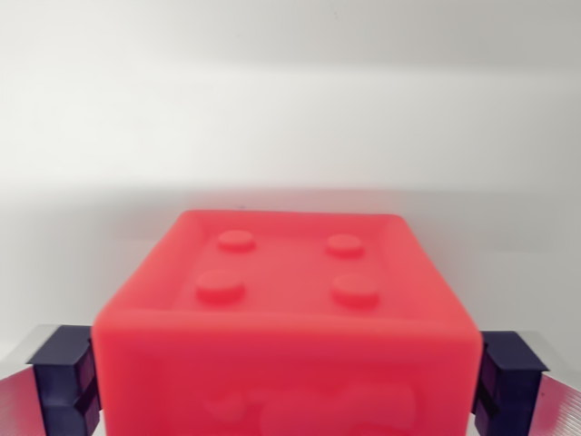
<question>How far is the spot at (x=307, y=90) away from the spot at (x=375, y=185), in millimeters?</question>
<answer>28 millimeters</answer>
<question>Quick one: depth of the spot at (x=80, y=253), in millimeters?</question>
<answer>117 millimeters</answer>
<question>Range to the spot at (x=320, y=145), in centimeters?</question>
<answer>11.0 centimeters</answer>
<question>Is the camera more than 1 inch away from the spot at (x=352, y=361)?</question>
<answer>yes</answer>
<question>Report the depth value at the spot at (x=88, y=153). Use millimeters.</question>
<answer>110 millimeters</answer>
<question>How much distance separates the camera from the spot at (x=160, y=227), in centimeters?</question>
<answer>11.5 centimeters</answer>
